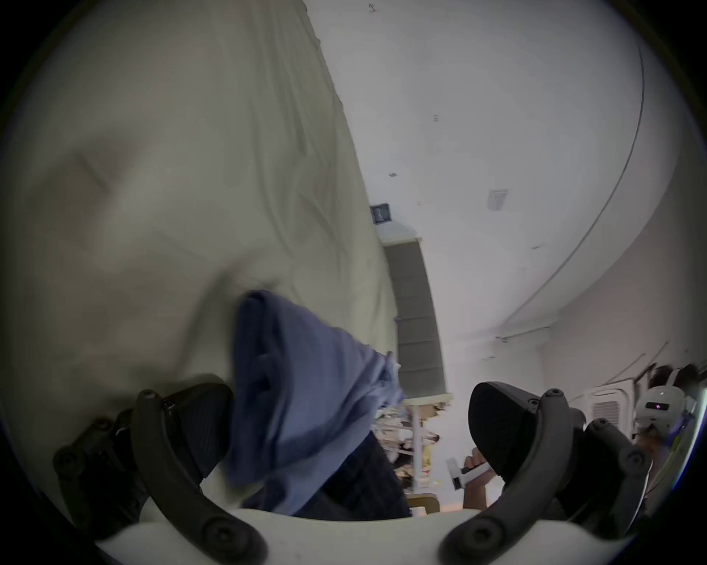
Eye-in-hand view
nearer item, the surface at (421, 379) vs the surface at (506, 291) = the surface at (421, 379)
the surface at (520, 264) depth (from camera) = 201.0 centimetres
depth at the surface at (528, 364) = 386.9 centimetres
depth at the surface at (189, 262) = 9.0 centimetres
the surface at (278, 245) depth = 19.3 centimetres
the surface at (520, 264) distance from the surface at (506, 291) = 67.4 centimetres
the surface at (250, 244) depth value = 14.8 centimetres
